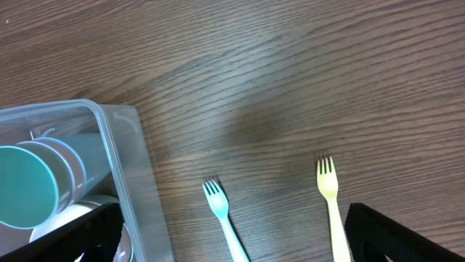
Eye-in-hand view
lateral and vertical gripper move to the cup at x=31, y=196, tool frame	Left: 18.2 centimeters, down: 7.2 centimeters.
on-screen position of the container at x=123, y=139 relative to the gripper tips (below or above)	Above.
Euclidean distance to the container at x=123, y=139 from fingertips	19.9 centimeters.
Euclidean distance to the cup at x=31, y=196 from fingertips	21.7 centimeters.
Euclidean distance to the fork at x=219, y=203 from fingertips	22.9 centimeters.
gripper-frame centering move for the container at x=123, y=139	Left: 11.7 centimeters, down: 4.4 centimeters.
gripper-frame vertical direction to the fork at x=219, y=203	Down.
